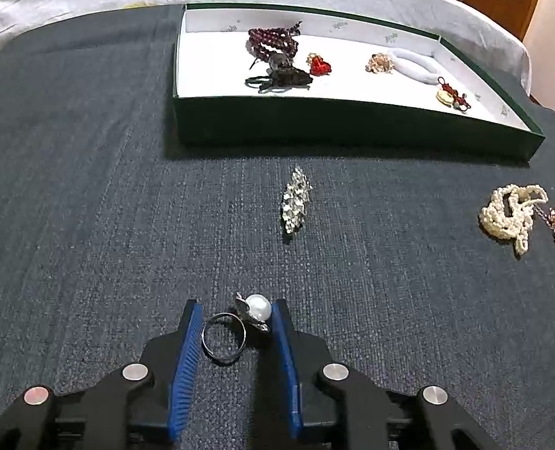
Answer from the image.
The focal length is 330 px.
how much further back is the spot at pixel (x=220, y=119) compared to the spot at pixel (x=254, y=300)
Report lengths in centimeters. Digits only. 5.1
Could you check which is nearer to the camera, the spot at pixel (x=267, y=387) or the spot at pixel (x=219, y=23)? spot at pixel (x=267, y=387)
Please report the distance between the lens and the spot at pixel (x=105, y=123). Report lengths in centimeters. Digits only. 19.0
